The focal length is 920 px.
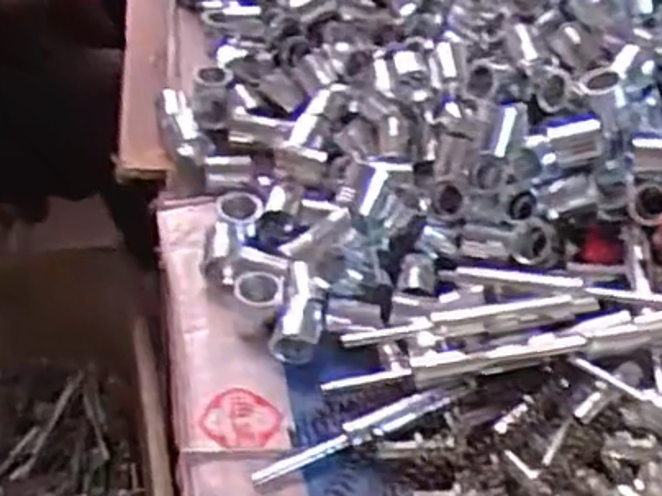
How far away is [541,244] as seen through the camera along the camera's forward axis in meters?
0.600

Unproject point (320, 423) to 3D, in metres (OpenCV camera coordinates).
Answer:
(-0.006, 0.102, 0.538)

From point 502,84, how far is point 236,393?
274 mm

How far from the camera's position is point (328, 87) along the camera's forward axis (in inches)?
28.77

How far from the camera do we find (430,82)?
2.220 ft

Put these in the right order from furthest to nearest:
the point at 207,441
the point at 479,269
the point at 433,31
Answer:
the point at 433,31, the point at 479,269, the point at 207,441

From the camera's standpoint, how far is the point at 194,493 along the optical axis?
0.507 metres

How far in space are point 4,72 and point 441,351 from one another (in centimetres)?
68.7

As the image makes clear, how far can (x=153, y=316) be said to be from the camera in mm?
1063

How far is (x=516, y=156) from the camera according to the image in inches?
24.02

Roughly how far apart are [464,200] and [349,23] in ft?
0.731

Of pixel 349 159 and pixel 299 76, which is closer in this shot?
pixel 349 159

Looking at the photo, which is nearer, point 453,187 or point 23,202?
point 453,187

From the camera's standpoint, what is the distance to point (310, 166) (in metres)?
0.661

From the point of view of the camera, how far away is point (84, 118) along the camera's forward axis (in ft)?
3.433

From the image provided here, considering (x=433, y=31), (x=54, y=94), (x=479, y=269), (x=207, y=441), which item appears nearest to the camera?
(x=207, y=441)

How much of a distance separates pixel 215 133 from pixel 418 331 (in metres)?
0.265

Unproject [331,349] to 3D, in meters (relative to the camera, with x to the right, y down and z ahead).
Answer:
(0.001, 0.063, 0.572)

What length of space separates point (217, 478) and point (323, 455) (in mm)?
59

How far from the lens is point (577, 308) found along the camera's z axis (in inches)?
21.98

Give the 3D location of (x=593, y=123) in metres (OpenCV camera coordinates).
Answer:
(0.175, -0.083, 0.597)

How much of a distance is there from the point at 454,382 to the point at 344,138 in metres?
0.224

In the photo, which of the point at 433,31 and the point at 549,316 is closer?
the point at 549,316
